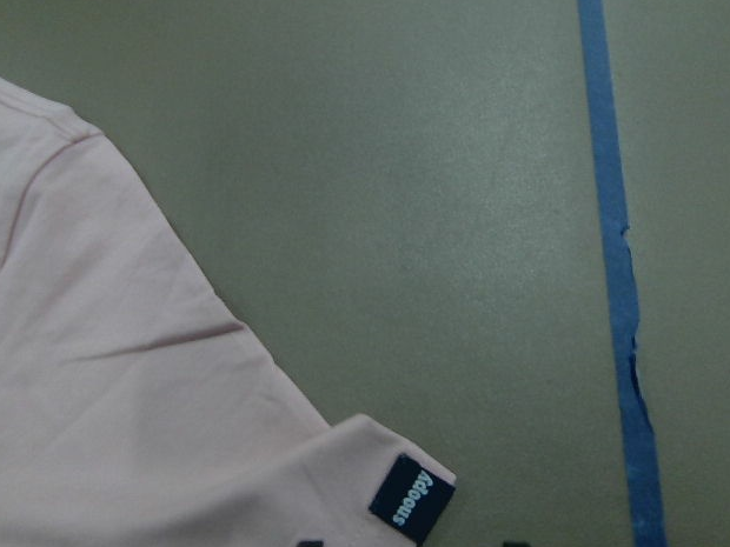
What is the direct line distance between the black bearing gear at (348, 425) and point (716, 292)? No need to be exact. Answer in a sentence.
I can't spot any black bearing gear.

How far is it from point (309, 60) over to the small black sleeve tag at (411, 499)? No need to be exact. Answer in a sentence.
I'd say 18 centimetres.

